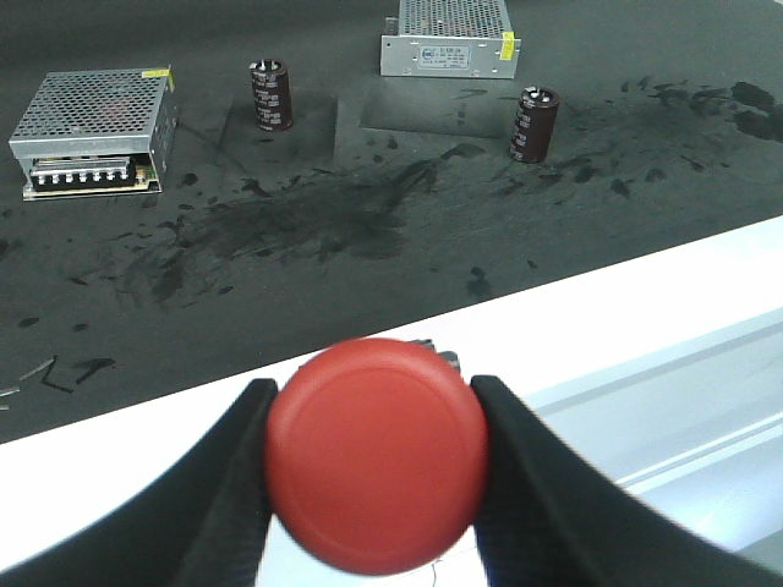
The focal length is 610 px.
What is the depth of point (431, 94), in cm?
56.3
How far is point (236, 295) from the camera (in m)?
0.38
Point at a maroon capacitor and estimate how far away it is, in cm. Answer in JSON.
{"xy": [267, 72], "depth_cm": 48.2}
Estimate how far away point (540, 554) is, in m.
0.07
